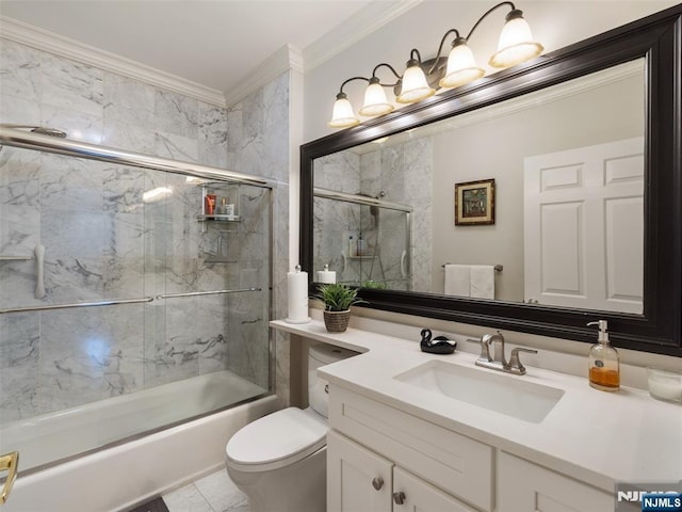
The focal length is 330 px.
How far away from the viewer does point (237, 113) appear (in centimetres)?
266

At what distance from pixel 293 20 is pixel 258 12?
191 mm

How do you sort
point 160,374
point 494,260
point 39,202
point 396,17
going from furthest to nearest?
point 160,374 → point 39,202 → point 396,17 → point 494,260

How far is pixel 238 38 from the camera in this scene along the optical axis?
2.00 metres

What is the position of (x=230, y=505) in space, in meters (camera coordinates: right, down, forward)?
(-0.54, 1.22, 1.62)

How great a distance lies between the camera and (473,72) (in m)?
1.26

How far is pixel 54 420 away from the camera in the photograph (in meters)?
1.89

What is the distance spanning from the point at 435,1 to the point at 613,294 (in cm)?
140

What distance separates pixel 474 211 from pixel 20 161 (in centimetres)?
246

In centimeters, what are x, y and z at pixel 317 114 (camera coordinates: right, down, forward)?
(-15, -89, 207)

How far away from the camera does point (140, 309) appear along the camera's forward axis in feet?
7.31

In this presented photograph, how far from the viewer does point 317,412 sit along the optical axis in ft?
5.41

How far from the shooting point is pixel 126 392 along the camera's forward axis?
2.18 m

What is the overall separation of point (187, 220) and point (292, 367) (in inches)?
50.2

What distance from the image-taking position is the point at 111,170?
7.11 ft

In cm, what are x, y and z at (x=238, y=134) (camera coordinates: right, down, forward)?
(-82, -97, 265)

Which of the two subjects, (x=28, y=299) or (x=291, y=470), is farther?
(x=28, y=299)

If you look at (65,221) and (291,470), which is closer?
(291,470)

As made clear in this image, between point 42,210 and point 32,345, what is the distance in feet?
2.57

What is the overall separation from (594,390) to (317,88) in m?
2.03

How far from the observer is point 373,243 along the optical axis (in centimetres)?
175

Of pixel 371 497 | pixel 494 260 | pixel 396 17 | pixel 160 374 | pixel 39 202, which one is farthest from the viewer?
pixel 160 374

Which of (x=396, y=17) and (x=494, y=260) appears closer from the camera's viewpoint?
(x=494, y=260)
